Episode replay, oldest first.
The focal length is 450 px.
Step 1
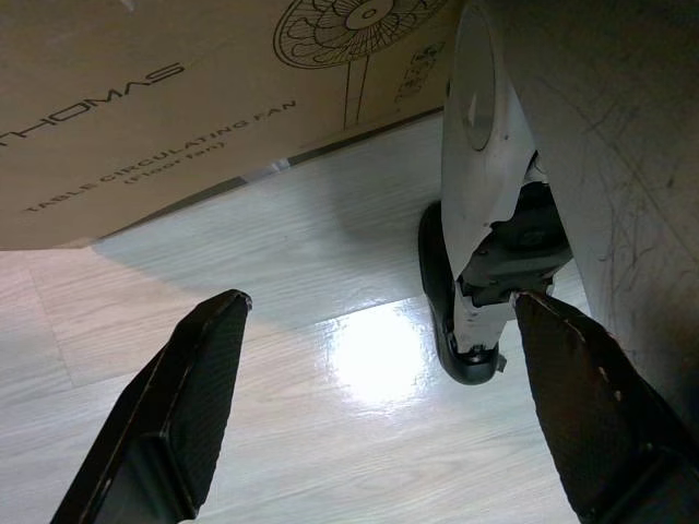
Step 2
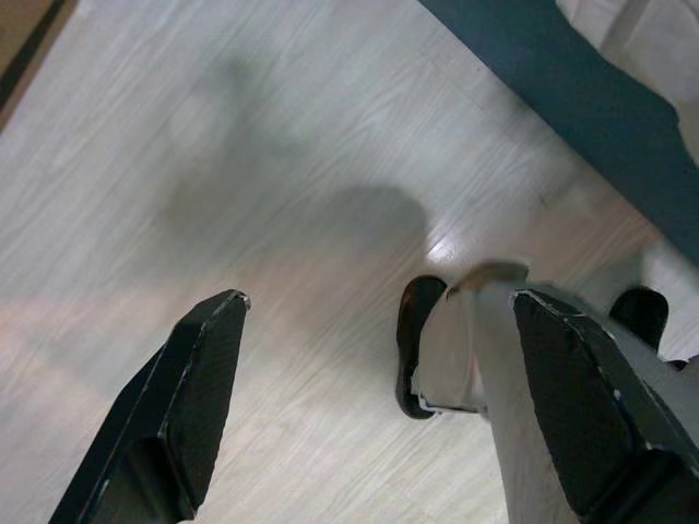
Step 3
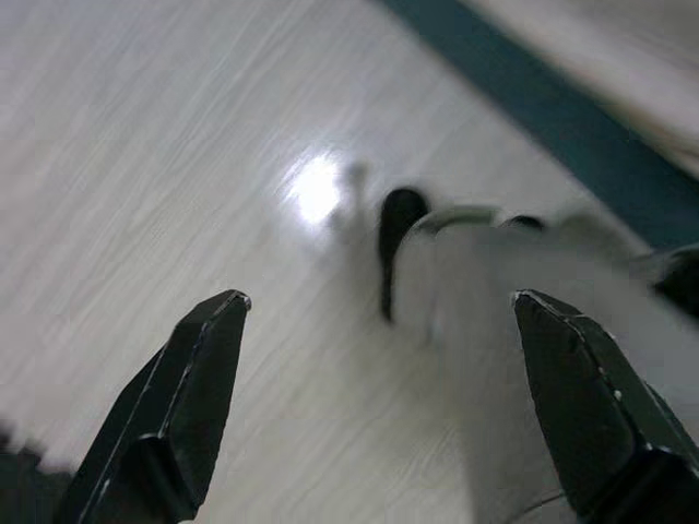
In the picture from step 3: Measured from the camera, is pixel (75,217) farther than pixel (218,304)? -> yes
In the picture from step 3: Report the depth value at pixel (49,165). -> 56.6 centimeters
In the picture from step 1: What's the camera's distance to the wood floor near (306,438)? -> 50.4 centimeters
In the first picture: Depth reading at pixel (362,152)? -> 47.8 centimeters
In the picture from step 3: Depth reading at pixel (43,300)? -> 59.0 centimeters
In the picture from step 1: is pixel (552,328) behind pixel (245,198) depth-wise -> no
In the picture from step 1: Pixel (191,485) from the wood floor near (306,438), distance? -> 46.1 centimeters
